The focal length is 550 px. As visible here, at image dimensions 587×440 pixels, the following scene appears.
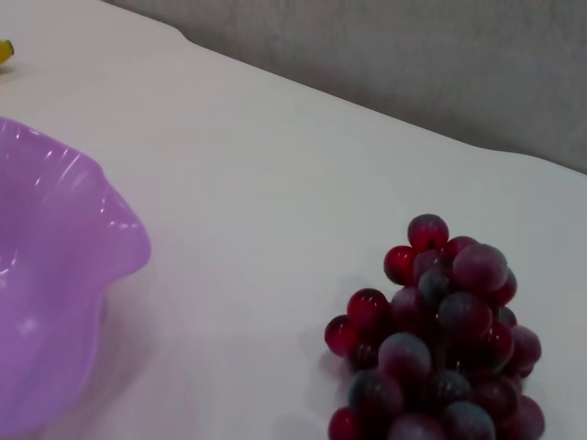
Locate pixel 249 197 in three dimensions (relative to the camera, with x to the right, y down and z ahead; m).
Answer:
(-0.032, -0.015, 0.365)

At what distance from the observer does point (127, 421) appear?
0.721 ft

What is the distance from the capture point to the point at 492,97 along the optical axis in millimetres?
488

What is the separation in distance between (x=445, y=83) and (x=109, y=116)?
0.952ft

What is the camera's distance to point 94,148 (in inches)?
15.15

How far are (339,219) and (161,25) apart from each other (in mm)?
385

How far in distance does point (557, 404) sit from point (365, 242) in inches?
5.32

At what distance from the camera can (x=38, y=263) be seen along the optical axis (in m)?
0.255

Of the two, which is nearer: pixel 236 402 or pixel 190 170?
pixel 236 402

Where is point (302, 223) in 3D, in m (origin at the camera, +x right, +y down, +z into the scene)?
(0.002, 0.001, 0.349)

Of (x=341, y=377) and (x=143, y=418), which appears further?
(x=341, y=377)

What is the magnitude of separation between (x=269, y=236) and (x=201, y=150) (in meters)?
0.109

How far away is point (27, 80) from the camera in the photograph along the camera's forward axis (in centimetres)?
45.4

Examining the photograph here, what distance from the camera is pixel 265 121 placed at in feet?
1.521

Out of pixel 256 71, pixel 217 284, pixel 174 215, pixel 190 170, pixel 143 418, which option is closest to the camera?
pixel 143 418

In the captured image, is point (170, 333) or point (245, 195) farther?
point (245, 195)

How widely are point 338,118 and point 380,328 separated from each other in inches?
11.28

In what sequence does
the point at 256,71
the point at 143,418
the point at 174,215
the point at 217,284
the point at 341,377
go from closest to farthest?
the point at 143,418
the point at 341,377
the point at 217,284
the point at 174,215
the point at 256,71

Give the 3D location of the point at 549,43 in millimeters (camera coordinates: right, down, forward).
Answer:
(200, -142, 447)

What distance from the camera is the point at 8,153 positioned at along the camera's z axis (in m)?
0.258

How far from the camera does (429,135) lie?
48.8 centimetres

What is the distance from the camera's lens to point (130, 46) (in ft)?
1.819

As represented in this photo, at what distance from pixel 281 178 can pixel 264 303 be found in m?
0.129
